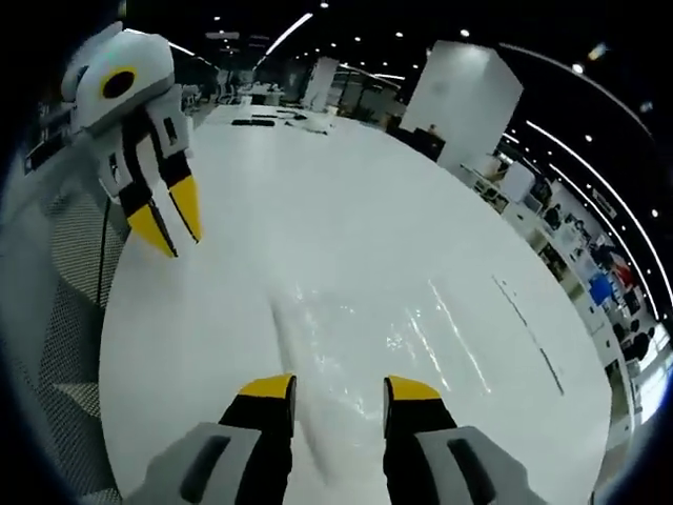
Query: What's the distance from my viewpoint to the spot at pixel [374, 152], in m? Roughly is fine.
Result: The spot at pixel [374, 152] sits about 0.75 m away.
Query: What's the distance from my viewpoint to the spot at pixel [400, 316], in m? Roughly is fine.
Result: The spot at pixel [400, 316] sits about 0.23 m away.
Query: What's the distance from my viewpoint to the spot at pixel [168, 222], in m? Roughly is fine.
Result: The spot at pixel [168, 222] sits about 0.22 m away.
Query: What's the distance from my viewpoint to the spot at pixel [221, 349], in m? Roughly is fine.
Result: The spot at pixel [221, 349] sits about 0.15 m away.
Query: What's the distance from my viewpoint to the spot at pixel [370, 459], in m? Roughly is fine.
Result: The spot at pixel [370, 459] sits about 0.12 m away.
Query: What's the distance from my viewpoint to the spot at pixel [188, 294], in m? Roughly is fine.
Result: The spot at pixel [188, 294] sits about 0.17 m away.
